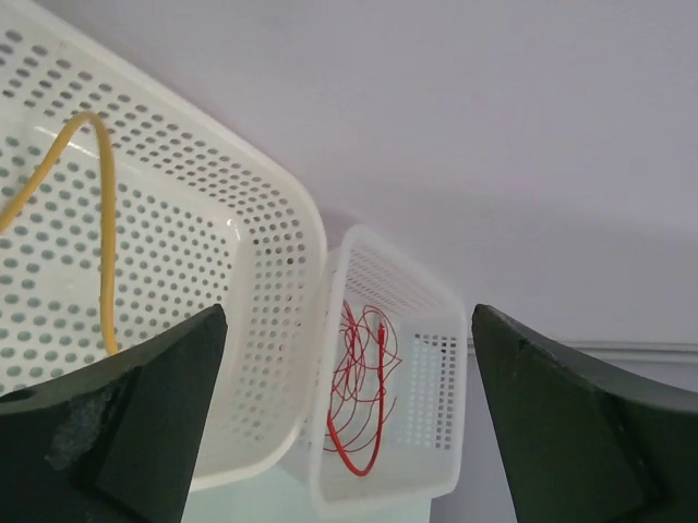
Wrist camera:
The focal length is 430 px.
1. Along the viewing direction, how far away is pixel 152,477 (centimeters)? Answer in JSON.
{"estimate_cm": 9.5}
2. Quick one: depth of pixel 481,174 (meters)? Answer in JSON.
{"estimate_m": 0.321}
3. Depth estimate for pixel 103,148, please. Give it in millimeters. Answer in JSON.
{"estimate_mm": 288}
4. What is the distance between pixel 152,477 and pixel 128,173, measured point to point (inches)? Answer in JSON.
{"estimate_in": 11.1}
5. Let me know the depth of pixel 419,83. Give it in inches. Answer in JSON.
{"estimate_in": 9.6}
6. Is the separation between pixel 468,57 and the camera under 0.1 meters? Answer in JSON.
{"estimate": false}
